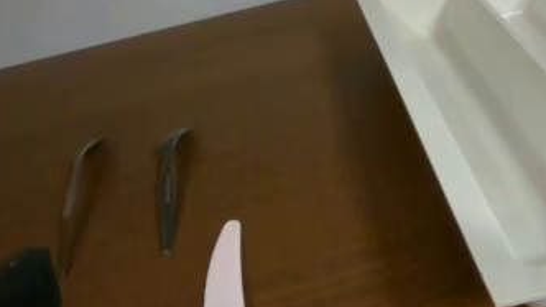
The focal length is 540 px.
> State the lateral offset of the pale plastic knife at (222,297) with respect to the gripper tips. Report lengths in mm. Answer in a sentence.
In the left-right direction, the pale plastic knife at (222,297) is displaced from the claw by 50 mm to the left.
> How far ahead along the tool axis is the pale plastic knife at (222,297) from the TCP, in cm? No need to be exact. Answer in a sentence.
Moving straight along its axis, the tool tip reaches the level of the pale plastic knife at (222,297) after 14 cm.
